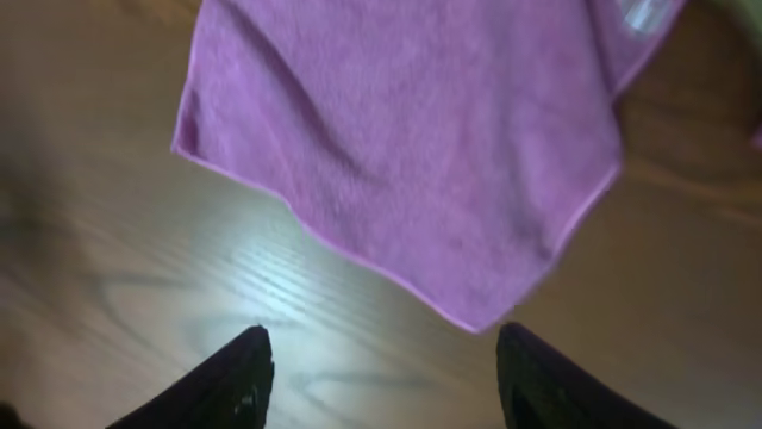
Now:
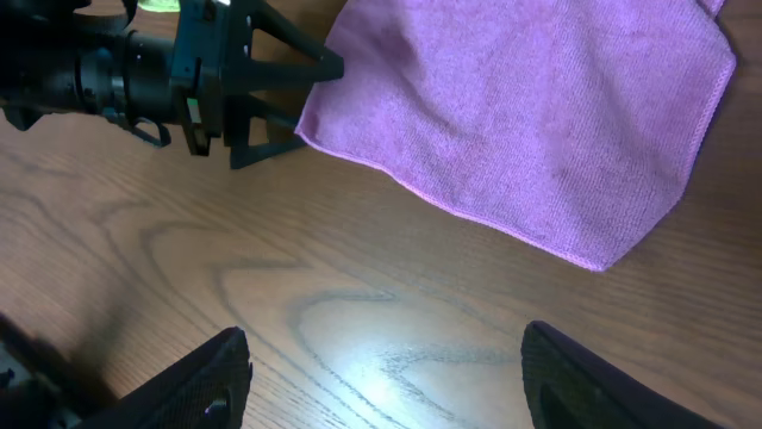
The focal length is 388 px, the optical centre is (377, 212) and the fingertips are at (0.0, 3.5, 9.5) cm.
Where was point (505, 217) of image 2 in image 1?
[404, 272]
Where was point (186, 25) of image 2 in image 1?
out of view
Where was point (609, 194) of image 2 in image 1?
[495, 270]
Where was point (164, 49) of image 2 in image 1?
out of view
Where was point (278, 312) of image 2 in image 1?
[177, 332]
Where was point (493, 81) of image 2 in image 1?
[403, 118]
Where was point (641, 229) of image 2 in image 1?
[512, 303]
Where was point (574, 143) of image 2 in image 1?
[474, 217]
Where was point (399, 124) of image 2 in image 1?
[299, 161]
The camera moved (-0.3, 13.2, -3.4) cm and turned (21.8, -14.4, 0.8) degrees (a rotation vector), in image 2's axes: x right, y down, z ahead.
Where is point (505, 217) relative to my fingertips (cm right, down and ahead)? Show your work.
Match in image 1: (404, 272)
Lens distortion: small
With the camera's turn undone = (404, 272) rotated by (-21.8, 14.4, -0.8) degrees = (522, 450)
Parallax in y = 450 - 217 = 233 px
Pixels from centre = 450 - 212 = 238 px
Depth = (focal length * move down - pixels from centre * move ahead) / parallax = (388 * 13.2 - 238 * (-3.4)) / 233 = (5121.6 - (-809.2)) / 233 = 5930.8 / 233 = 25.5 cm
Right of the camera = (x - centre x) * depth / focal length = (505 - 377) * 25.5 / 388 = 8.4 cm
Down from the camera = (y - centre y) * depth / focal length = (217 - 212) * 25.5 / 388 = 0.3 cm
Offset = (right, down, depth) - fingertips = (8.4, 0.3, 25.5) - (0.0, 3.5, 9.5) = (8.4, -3.2, 16.0) cm
Is that point where the fingertips would close? no
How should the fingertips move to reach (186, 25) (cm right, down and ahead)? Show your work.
Match in image 1: out of view, so can't triangulate
Depth by eye: about 22.1 cm
Right of the camera: about -11.0 cm
Down from the camera: about -10.8 cm
Offset = (right, down, depth) - fingertips = (-11.0, -10.8, 22.1) - (0.0, 3.5, 9.5) = (-11.0, -14.3, 12.6) cm
Is that point where the fingertips would close? no
